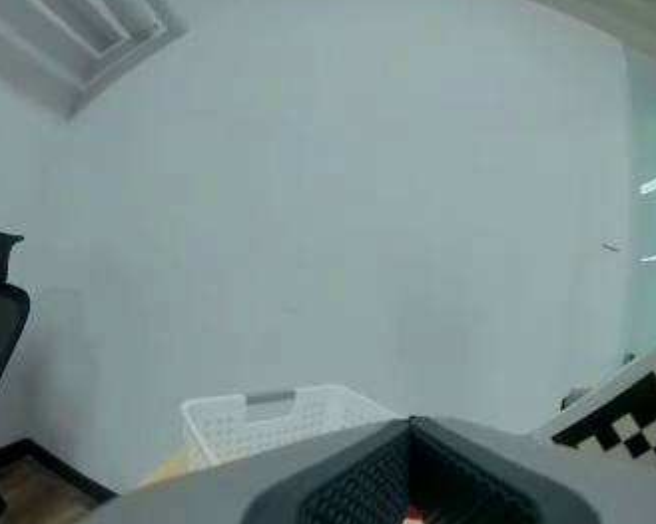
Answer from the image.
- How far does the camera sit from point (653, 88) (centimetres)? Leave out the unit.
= 74.1
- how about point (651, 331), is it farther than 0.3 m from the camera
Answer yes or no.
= Yes.
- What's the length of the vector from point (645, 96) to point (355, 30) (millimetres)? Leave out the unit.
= 1294
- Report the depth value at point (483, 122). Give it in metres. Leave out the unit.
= 0.897
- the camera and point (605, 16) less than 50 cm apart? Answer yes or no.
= No.
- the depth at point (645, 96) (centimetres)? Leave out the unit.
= 75.3
